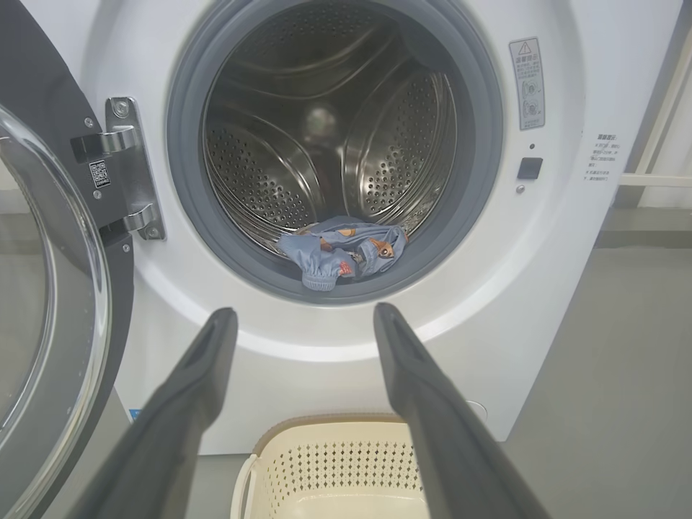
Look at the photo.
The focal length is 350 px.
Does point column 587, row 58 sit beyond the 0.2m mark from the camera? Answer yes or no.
Yes

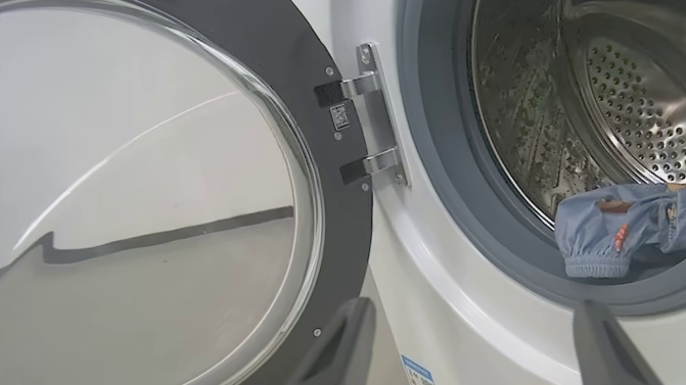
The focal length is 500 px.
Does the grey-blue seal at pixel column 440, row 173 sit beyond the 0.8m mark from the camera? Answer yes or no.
No

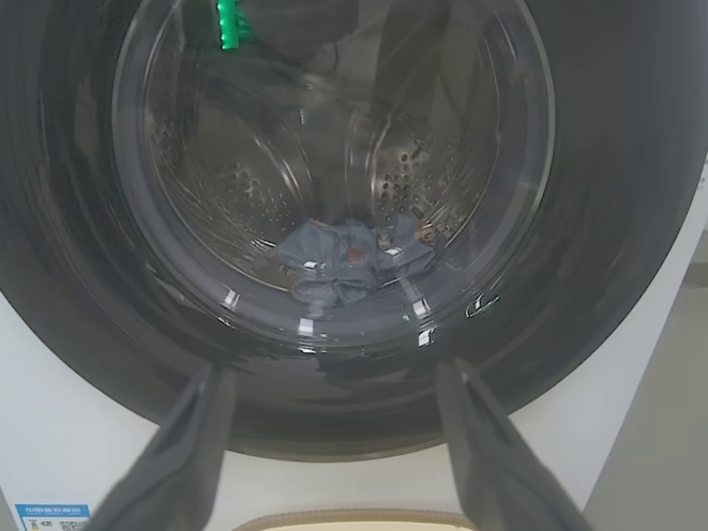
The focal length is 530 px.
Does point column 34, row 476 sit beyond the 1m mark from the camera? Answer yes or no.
No

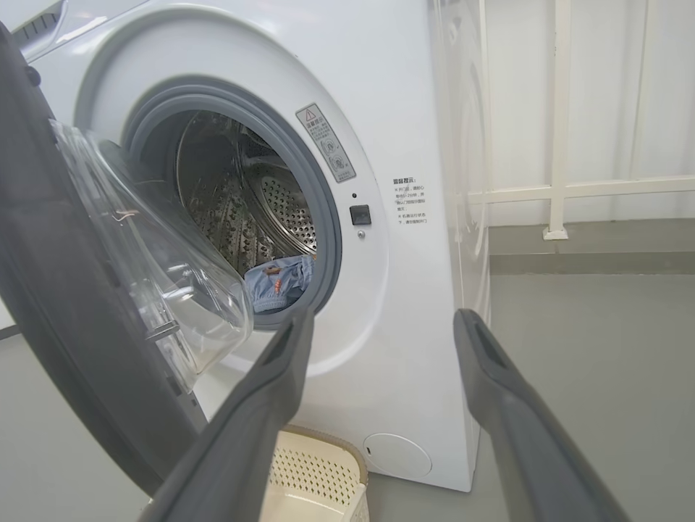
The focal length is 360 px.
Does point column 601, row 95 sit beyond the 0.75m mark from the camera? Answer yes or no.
Yes

